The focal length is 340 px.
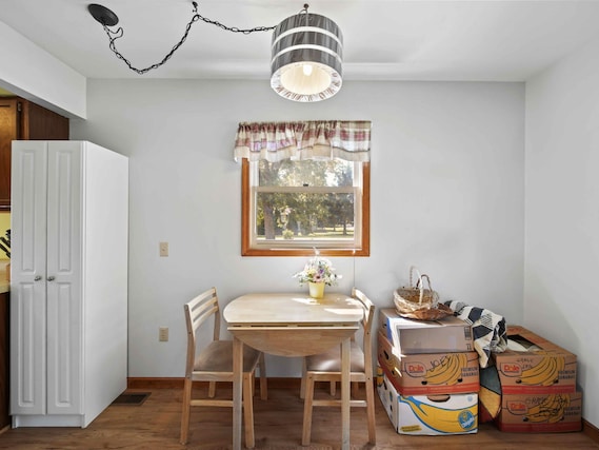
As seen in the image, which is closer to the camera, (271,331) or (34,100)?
(271,331)

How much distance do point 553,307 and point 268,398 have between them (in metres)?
2.08

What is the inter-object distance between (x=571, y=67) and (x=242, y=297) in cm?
265

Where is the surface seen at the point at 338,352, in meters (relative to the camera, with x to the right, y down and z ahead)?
(0.24, 0.79, 2.14)

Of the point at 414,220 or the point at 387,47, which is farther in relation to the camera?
the point at 414,220

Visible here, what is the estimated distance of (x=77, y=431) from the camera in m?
2.11

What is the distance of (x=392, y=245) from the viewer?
8.66ft

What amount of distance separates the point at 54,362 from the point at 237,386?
46.5 inches

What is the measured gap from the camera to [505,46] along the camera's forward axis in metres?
2.13

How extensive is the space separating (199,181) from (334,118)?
1.15 meters

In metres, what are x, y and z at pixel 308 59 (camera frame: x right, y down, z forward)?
(0.04, -0.67, 1.39)

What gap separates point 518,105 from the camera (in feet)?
8.66

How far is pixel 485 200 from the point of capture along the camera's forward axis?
8.64 ft

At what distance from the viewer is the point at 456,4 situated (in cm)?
174

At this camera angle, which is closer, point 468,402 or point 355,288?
point 468,402

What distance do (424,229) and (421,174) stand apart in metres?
0.42

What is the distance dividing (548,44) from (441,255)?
4.97 ft

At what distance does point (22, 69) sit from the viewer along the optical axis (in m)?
2.09

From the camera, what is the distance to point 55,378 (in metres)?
2.10

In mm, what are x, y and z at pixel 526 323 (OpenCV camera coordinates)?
(1737, 748, 2608)

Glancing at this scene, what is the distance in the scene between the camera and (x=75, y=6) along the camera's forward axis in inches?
70.1
